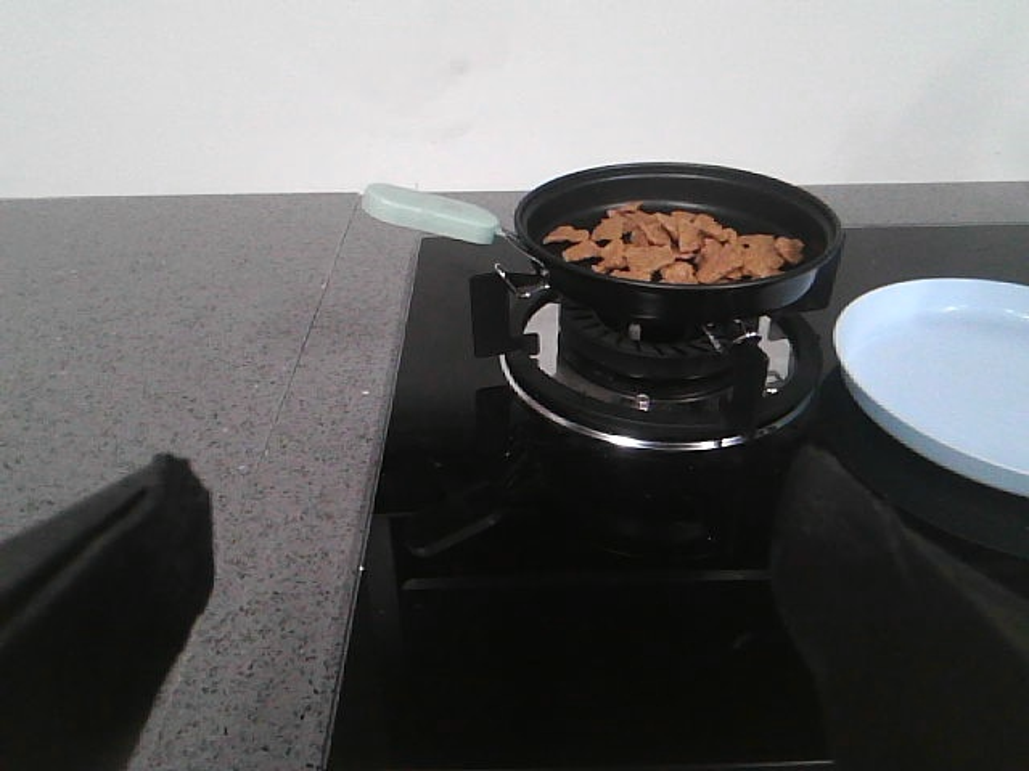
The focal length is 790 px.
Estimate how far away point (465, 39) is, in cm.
61.7
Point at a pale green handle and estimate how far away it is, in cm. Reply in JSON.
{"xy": [415, 209], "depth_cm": 35.7}
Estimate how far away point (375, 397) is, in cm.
43.2
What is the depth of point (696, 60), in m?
0.631
